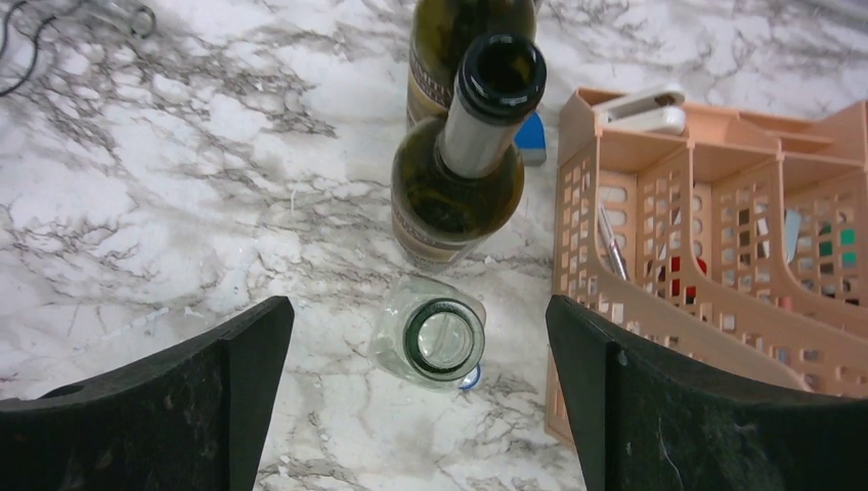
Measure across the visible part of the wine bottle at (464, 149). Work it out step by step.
Actual size ≈ 6.2 cm
Edges: (404, 137), (521, 162)
Size in pixels = √((521 - 404)² + (162 - 137)²) = 120 px
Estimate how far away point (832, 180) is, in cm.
40.3
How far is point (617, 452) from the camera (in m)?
0.093
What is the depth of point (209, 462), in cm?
9.4
